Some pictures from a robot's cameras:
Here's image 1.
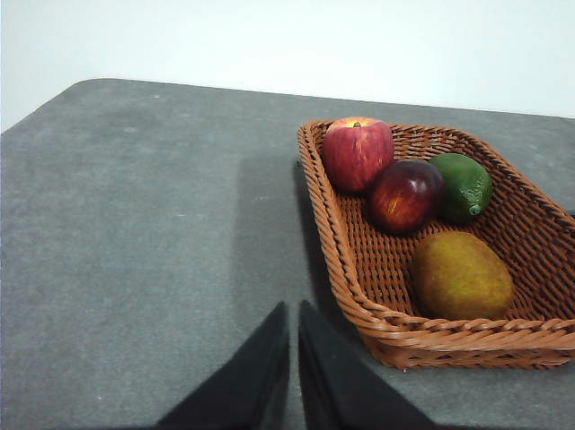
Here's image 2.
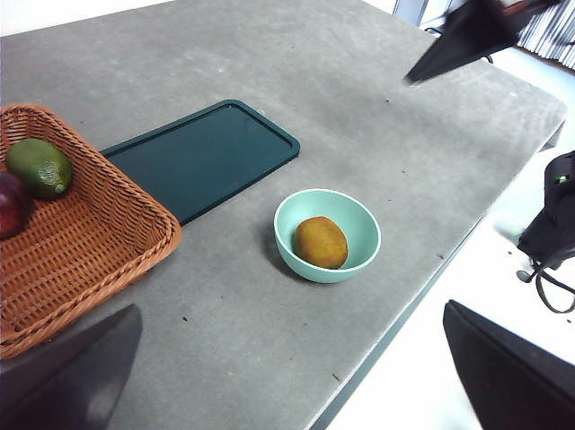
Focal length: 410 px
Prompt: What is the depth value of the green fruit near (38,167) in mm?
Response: 434

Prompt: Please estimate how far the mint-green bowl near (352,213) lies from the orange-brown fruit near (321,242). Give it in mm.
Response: 68

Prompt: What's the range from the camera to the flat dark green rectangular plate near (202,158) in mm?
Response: 572

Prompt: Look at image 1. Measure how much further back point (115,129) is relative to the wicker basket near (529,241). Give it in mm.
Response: 190

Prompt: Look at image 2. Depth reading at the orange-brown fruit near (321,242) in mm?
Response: 447

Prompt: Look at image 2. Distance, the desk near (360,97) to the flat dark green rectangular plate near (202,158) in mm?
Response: 340

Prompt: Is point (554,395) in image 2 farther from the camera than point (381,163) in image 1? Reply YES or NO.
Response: NO

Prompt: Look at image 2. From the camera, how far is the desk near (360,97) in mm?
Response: 757

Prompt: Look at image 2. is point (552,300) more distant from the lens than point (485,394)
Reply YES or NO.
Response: YES

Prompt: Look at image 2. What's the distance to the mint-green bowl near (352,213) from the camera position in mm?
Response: 491

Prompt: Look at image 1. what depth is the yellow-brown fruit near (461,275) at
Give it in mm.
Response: 259

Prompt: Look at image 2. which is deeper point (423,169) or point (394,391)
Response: point (423,169)

